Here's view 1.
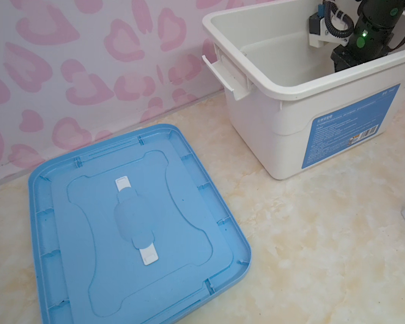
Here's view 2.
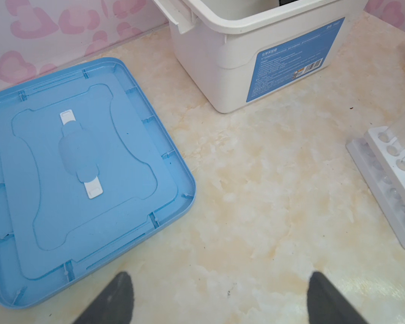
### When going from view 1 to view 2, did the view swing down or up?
down

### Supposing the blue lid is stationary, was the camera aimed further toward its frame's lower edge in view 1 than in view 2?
no

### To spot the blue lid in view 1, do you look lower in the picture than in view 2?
yes

